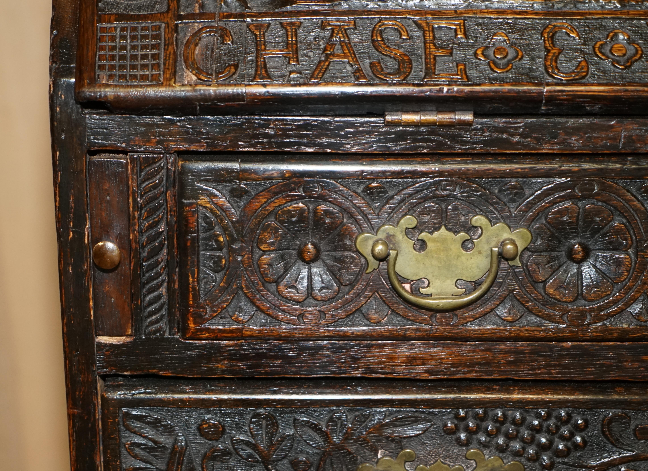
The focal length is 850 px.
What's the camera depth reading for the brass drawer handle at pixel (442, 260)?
48.3cm

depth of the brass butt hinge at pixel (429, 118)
46.8cm

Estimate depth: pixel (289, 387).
50.1cm

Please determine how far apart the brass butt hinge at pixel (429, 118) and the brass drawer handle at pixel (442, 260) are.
8.1cm

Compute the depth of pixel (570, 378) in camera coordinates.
49.1cm

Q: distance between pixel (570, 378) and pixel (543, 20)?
20.5cm

